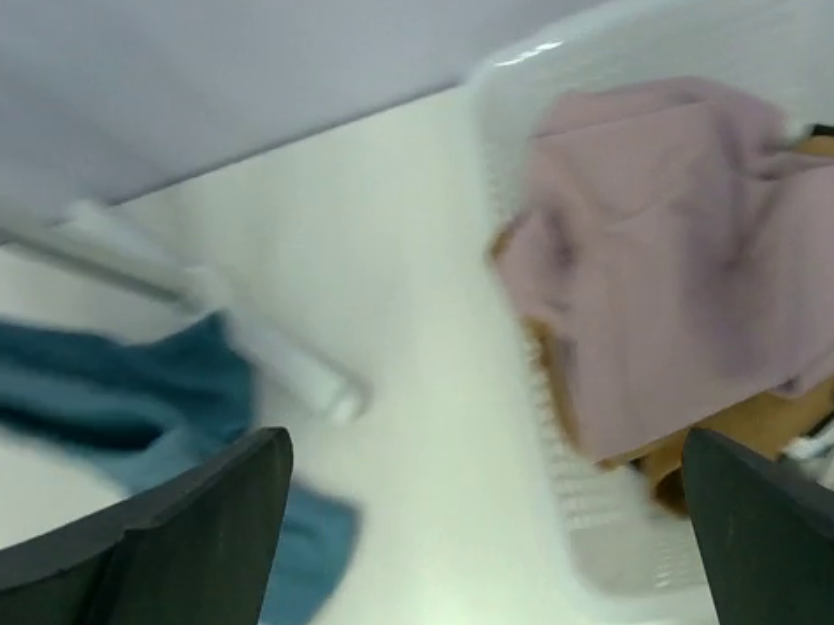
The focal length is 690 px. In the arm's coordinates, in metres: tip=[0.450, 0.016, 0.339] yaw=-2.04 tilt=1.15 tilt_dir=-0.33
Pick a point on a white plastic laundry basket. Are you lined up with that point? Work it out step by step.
White plastic laundry basket: at (815, 20)
Spot straight below the gripper: (636, 500)
Offset right in the image ≈ 0.133 m
Offset up in the image ≈ 0.297 m
Image right, in the arm's axes = (cos(yaw), sin(yaw)) = (cos(-2.04), sin(-2.04)) = (-0.452, -0.892)
Image up, in the arm's axes = (-sin(yaw), cos(yaw)) = (0.892, -0.452)
Move = offset right · image right + offset up · image up = 0.133 · (-0.452, -0.892) + 0.297 · (0.892, -0.452) = (0.205, -0.253) m
Goal = tip + move = (0.450, 0.016) + (0.205, -0.253) = (0.655, -0.237) m
Length of the move = √(0.205² + (-0.253)²) = 0.326 m
Lined up (within 0.02 m)? 0.326 ≥ 0.02, so no
